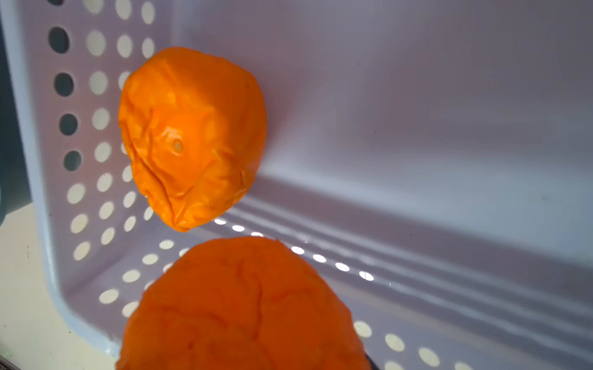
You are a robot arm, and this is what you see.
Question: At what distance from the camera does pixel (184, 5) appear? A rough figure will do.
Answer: Around 14 cm.

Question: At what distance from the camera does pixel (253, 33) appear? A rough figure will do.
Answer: Around 14 cm.

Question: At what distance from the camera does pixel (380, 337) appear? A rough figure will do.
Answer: Around 15 cm.

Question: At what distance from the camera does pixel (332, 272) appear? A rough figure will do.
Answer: Around 17 cm.

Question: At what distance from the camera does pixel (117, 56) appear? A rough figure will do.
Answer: Around 12 cm.

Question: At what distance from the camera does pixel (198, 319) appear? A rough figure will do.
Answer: Around 7 cm.

